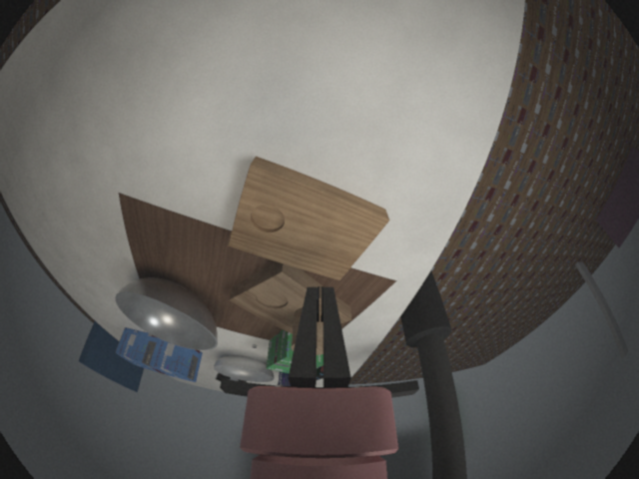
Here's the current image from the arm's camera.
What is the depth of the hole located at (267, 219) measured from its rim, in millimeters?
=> 5 mm
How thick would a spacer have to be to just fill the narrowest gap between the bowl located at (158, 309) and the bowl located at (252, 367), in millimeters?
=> 133 mm
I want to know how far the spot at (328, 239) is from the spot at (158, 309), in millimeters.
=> 328 mm
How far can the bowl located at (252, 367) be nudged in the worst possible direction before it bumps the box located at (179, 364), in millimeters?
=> 45 mm
